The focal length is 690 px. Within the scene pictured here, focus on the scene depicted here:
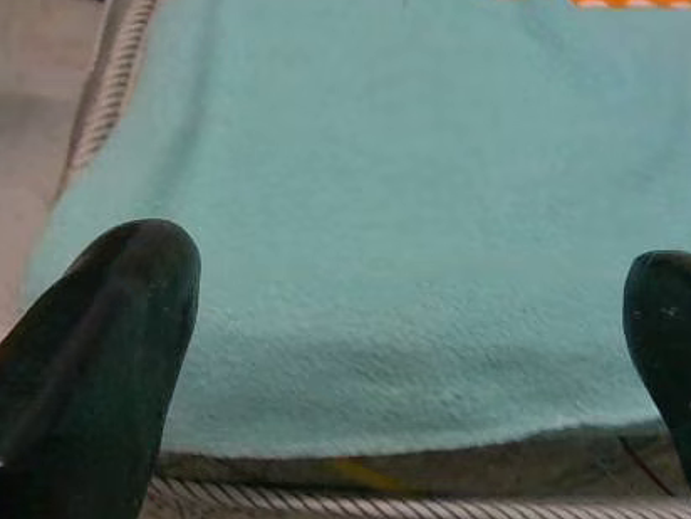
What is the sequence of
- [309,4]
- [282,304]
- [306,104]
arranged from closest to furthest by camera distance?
1. [282,304]
2. [306,104]
3. [309,4]

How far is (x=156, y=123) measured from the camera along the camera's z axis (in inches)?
9.79

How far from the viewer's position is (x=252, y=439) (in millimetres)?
207

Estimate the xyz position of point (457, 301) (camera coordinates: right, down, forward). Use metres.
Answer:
(0.036, 0.013, 0.219)

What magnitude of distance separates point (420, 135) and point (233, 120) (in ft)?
0.235

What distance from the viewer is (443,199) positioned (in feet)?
0.801

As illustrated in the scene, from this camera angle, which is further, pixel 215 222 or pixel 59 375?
pixel 215 222

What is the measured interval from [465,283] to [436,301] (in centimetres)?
1.2

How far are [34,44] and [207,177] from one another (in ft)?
2.494

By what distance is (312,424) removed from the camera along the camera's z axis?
0.208 metres

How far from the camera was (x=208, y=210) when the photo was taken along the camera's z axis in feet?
0.751

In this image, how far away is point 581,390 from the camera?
0.697 ft

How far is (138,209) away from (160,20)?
0.353ft

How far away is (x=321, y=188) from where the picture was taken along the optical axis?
24.1 centimetres

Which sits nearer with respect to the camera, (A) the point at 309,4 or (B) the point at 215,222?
(B) the point at 215,222

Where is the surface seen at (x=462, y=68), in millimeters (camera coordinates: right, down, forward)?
(51, -84, 292)

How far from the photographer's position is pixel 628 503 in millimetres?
251

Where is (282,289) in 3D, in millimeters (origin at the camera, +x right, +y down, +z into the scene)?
(-19, 9, 214)

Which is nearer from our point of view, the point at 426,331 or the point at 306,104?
the point at 426,331

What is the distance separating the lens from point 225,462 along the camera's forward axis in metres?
0.224

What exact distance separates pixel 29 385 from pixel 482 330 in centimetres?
16.9

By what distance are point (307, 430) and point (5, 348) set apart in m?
0.148

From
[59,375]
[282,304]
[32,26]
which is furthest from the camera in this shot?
[32,26]
